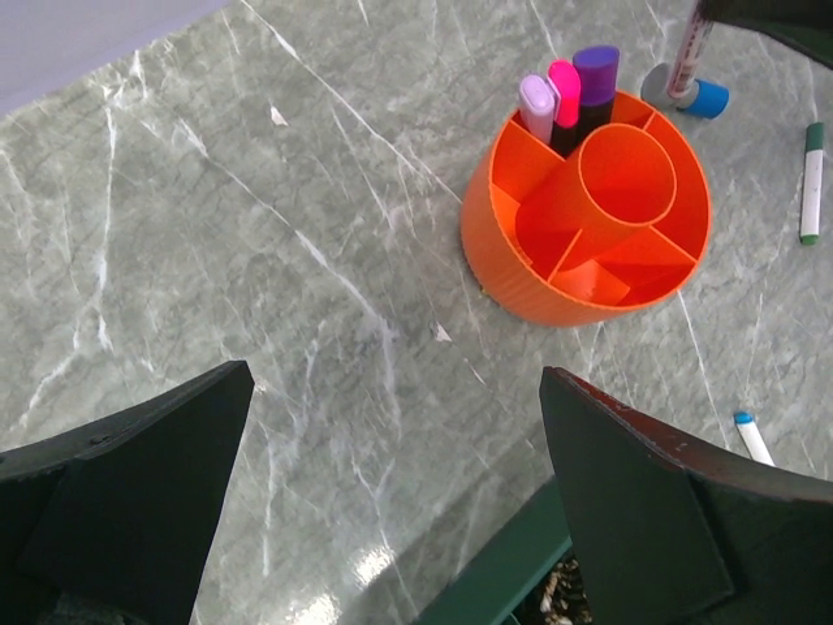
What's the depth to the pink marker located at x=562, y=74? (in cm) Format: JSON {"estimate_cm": 28.4}
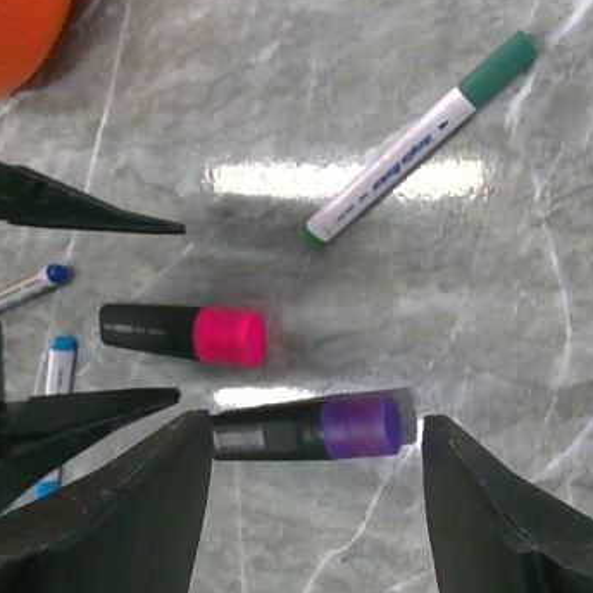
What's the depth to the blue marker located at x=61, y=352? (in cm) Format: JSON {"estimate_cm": 39.8}
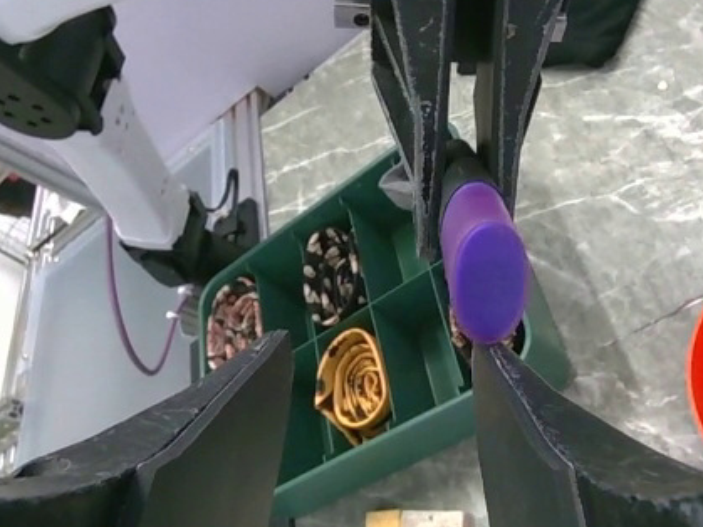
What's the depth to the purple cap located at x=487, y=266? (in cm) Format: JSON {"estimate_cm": 12.8}
